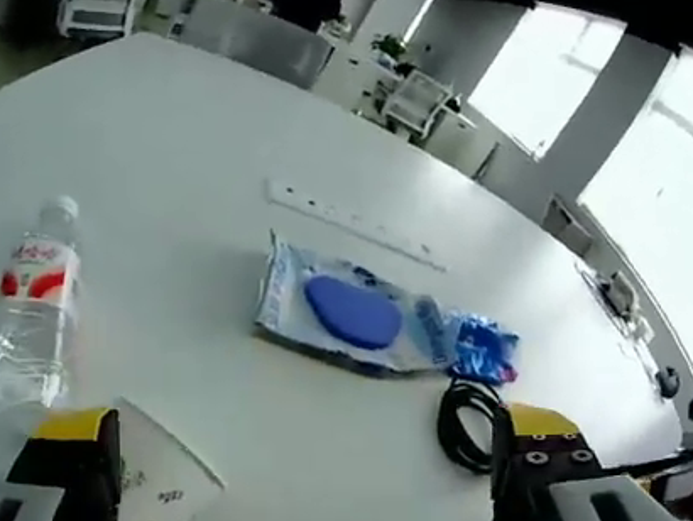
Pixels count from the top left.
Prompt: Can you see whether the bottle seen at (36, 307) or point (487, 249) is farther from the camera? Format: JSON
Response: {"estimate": "point (487, 249)"}

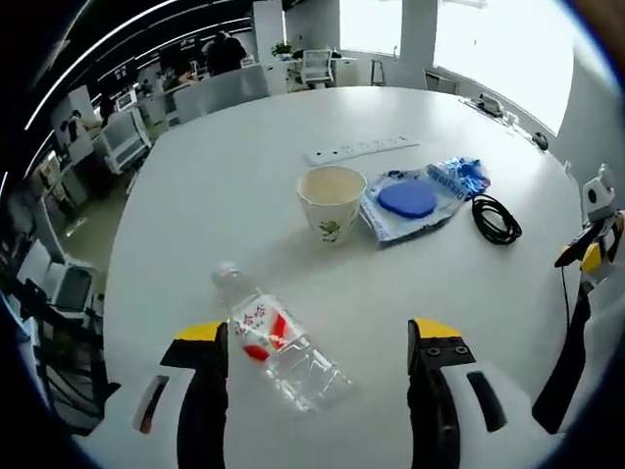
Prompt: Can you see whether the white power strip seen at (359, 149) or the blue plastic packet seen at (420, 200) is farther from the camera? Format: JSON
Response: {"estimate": "white power strip"}

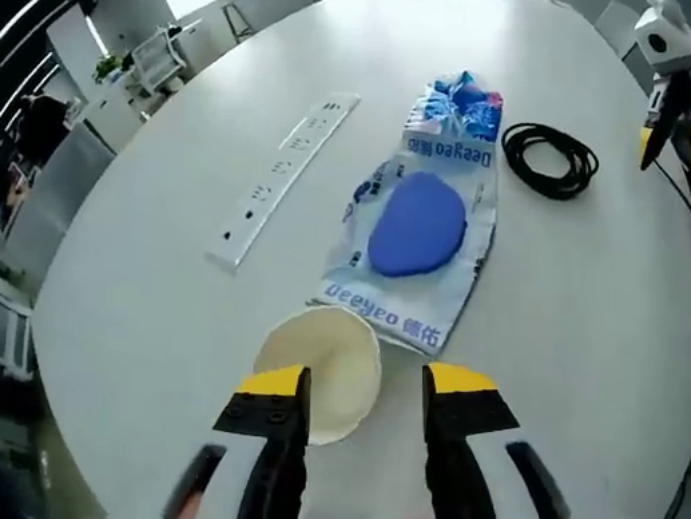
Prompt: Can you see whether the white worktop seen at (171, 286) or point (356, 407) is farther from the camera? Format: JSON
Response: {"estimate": "white worktop seen at (171, 286)"}

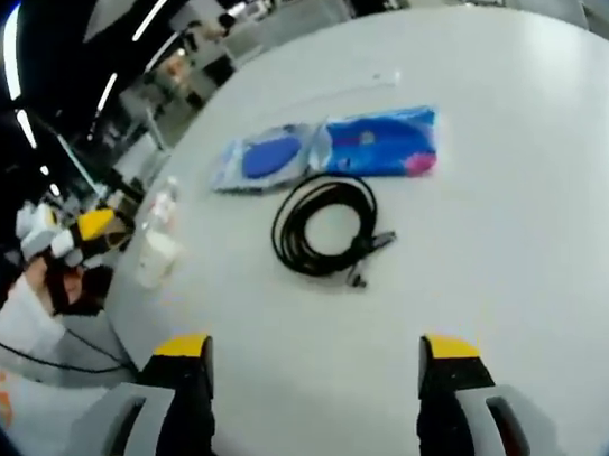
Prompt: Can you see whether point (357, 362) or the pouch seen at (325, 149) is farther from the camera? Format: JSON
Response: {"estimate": "pouch seen at (325, 149)"}

